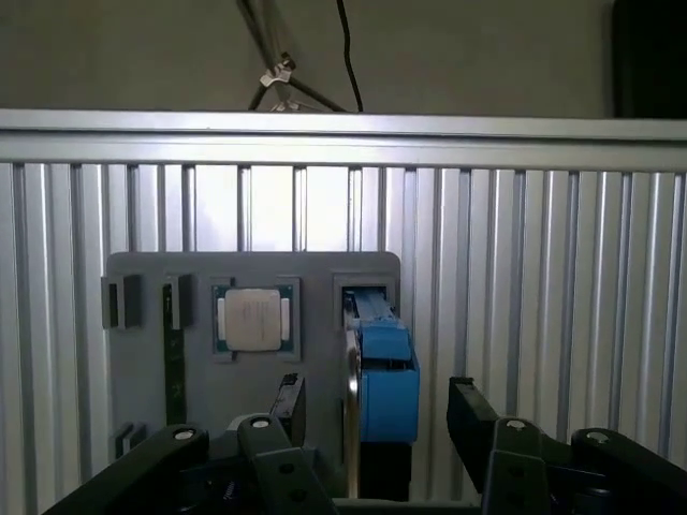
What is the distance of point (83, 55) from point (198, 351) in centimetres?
107.1

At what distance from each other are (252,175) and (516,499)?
0.264 metres

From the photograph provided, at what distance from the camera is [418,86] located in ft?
3.340

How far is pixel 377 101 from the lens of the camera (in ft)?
3.332

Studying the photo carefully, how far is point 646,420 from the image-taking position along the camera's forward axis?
0.318 m

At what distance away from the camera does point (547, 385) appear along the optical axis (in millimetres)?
314

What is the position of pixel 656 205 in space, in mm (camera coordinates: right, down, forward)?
(233, -43, 313)

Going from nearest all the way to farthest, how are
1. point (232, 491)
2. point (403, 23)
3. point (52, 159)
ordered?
point (232, 491), point (52, 159), point (403, 23)

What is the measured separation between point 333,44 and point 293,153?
0.848 metres

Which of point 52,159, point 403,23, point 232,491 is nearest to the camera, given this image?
point 232,491

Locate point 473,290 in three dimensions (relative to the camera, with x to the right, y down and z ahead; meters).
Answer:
(0.095, 0.019, 0.309)

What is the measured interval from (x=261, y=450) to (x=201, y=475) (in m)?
0.018

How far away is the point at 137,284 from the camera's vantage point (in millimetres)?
288

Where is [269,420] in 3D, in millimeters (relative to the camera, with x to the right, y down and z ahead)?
(-20, 42, 114)

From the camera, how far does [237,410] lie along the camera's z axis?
0.990 ft

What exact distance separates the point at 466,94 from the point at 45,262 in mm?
971

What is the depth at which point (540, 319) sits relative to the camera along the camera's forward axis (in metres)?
0.313

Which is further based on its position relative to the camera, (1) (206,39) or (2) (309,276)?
(1) (206,39)

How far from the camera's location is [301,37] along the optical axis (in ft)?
3.339

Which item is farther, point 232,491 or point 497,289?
point 497,289

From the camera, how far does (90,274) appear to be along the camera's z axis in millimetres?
303

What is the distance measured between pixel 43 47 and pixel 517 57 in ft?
3.798

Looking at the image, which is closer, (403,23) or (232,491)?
(232,491)
